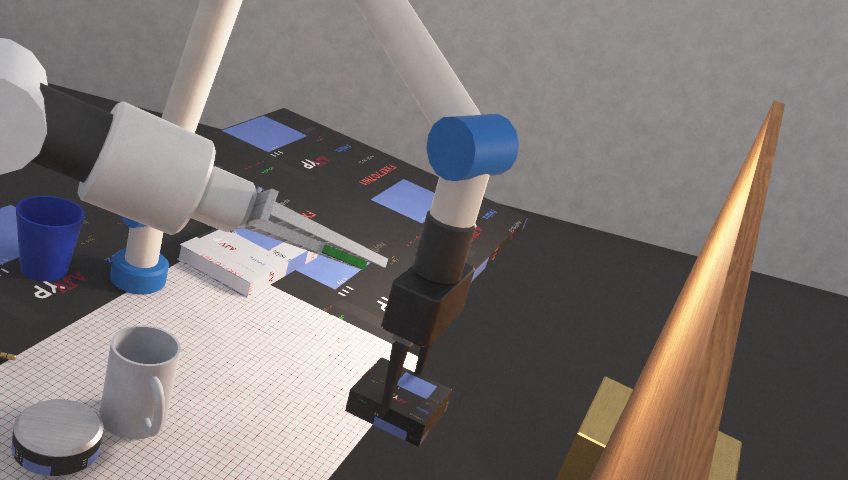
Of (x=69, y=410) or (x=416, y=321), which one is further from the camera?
(x=69, y=410)

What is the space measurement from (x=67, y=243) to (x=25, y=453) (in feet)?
1.146

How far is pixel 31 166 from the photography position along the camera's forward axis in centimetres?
333.6

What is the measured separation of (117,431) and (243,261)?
1.280 ft

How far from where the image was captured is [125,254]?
1205 mm

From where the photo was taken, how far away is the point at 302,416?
42.48 inches

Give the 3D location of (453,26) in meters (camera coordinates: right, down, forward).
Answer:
(0.130, -0.940, 3.941)

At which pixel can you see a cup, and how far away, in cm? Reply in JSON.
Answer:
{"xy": [44, 241], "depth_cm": 113.0}

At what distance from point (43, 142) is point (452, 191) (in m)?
0.346

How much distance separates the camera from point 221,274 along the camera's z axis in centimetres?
128.0

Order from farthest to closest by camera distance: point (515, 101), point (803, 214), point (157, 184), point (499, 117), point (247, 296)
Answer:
point (803, 214) > point (515, 101) > point (247, 296) > point (499, 117) > point (157, 184)

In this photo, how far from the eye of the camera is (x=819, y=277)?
14.848 feet

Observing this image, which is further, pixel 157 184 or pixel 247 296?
pixel 247 296

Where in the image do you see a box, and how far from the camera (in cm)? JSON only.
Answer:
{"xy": [406, 404], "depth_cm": 87.9}

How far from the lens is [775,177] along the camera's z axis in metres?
4.276

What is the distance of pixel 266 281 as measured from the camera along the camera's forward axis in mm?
1302

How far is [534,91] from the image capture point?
407.7 centimetres

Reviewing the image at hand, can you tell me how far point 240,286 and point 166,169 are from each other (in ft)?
2.268

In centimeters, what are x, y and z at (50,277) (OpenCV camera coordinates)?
(-48.7, 4.9, 116.7)
